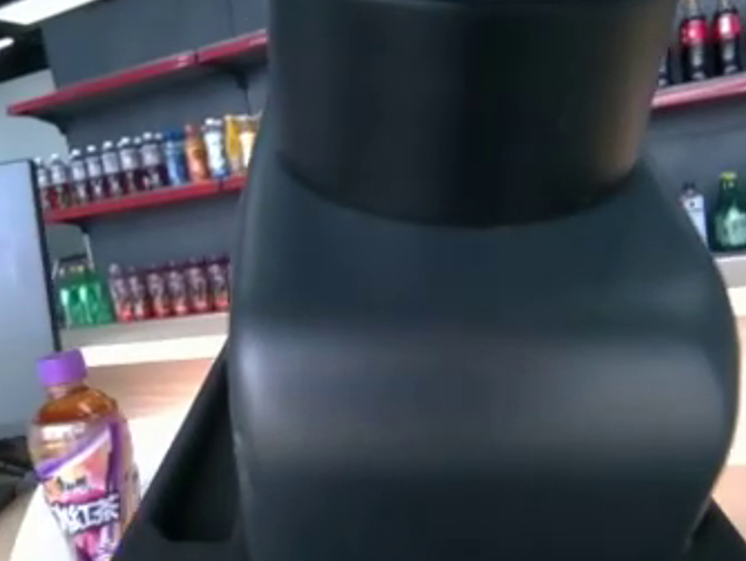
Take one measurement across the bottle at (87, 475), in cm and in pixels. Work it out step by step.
Actual size ≈ 6.1 cm
Endpoints: (41, 487), (134, 464)
Apparent size = √((134 − 41)² + (487 − 464)²) = 96 px
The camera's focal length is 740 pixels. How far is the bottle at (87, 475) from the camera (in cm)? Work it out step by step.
Distance = focal length × actual size / apparent size = 740 × 6.1 / 96 = 47.0 cm
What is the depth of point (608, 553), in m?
0.062
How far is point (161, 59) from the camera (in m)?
2.222
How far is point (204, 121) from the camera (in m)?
2.338
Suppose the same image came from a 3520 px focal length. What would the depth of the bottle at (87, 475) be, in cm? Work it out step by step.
Distance = focal length × actual size / apparent size = 3520 × 6.1 / 96 = 223.7 cm
